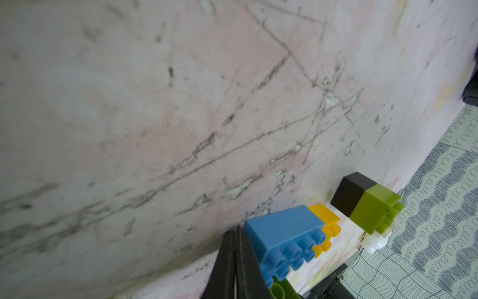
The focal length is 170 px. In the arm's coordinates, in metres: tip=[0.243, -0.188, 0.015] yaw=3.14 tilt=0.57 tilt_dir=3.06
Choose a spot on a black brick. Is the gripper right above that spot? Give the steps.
Black brick: pixel (351, 194)
Spot straight below the gripper: (232, 236)
Offset right in the picture ≈ 0.119 m
Offset up in the picture ≈ -0.022 m (measured parallel to the ground, though from here the point appears above the landing spot)
Picture right, in the arm's axes = (cos(yaw), sin(yaw)) = (cos(3.14), sin(3.14)) = (-1.000, 0.002)
Picture up, in the arm's axes = (-sin(yaw), cos(yaw)) = (-0.002, -1.000)
Move = offset right · picture right + offset up · picture up = 0.119 · (-1.000, 0.002) + (-0.022) · (-0.002, -1.000) = (-0.119, 0.022) m
Goal = tip + move = (0.243, -0.188) + (-0.119, 0.022) = (0.124, -0.166) m
Length of the move = √((-0.119)² + 0.022²) = 0.121 m
Lined up (within 0.02 m)? 0.121 ≥ 0.02, so no
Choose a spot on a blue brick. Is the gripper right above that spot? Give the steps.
Blue brick: pixel (285, 232)
Spot straight below the gripper: (232, 236)
Offset right in the picture ≈ 0.025 m
Offset up in the picture ≈ 0.002 m
Picture right, in the arm's axes = (cos(yaw), sin(yaw)) = (cos(3.14), sin(3.14)) = (-1.000, 0.002)
Picture up, in the arm's axes = (-sin(yaw), cos(yaw)) = (-0.002, -1.000)
Move = offset right · picture right + offset up · picture up = 0.025 · (-1.000, 0.002) + 0.002 · (-0.002, -1.000) = (-0.025, -0.002) m
Goal = tip + move = (0.243, -0.188) + (-0.025, -0.002) = (0.218, -0.190) m
Length of the move = √((-0.025)² + (-0.002)²) = 0.025 m
Lined up (within 0.02 m)? 0.025 ≥ 0.02, so no
